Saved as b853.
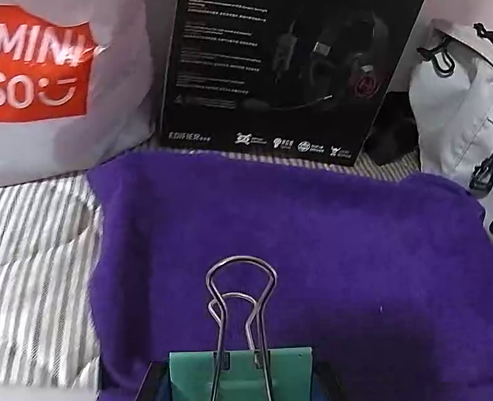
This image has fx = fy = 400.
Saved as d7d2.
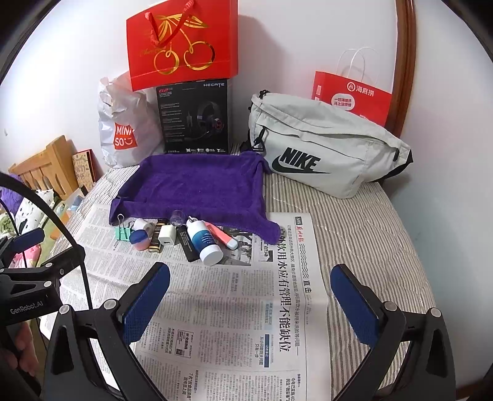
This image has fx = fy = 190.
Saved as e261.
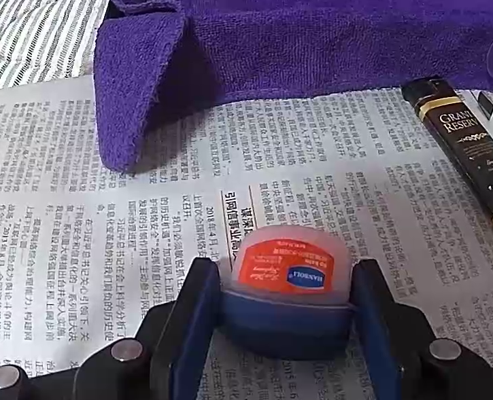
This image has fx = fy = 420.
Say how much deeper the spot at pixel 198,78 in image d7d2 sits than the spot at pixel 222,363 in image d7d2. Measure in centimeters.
20.2
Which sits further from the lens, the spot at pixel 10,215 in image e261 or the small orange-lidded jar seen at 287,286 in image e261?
spot at pixel 10,215 in image e261
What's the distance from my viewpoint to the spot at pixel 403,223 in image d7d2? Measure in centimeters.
50.1
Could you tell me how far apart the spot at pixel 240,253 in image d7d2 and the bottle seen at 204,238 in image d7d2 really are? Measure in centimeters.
6.7
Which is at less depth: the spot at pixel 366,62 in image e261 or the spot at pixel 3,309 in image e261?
spot at pixel 3,309 in image e261
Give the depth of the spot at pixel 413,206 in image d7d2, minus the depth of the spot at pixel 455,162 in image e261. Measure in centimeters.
31.4
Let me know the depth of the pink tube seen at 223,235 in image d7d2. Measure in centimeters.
32.6
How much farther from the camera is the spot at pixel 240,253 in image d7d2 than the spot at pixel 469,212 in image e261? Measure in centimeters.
17.7
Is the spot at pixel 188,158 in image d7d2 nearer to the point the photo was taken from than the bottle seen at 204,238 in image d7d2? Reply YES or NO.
NO
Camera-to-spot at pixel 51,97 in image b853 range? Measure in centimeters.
24.9
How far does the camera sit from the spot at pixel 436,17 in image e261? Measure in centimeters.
14.7
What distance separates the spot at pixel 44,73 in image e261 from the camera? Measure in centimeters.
20.0
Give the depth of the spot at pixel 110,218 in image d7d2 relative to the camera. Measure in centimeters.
32.8
